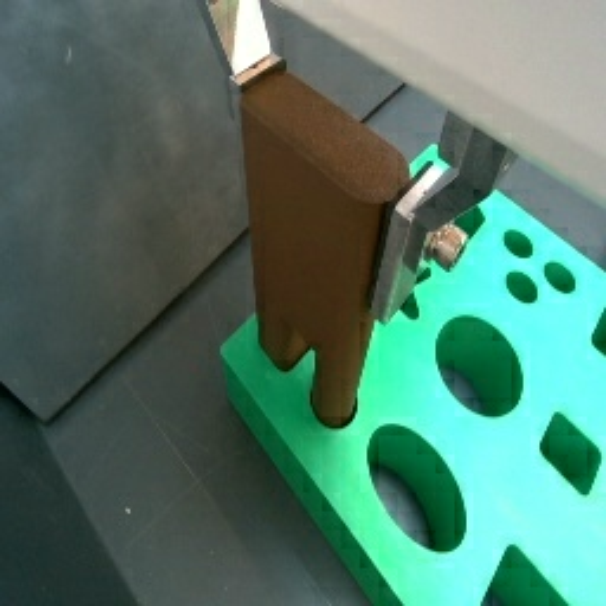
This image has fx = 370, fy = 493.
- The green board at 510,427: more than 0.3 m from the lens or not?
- No.
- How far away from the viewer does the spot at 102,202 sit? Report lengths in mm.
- 253 mm.
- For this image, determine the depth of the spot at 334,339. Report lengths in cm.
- 15.7 cm.
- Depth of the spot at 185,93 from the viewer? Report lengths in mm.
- 287 mm.
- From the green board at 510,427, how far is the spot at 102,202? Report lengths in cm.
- 27.8 cm.
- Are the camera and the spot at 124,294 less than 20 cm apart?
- No.
